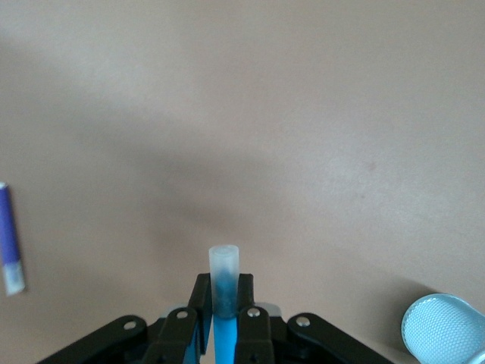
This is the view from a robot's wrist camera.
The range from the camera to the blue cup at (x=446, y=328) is 30.3 centimetres.
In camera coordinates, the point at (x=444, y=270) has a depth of 31.1 centimetres.
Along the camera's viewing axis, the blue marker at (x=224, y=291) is 14.6 centimetres out.
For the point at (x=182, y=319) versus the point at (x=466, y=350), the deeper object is the point at (x=466, y=350).
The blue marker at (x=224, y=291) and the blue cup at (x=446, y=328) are 28.8 centimetres apart.
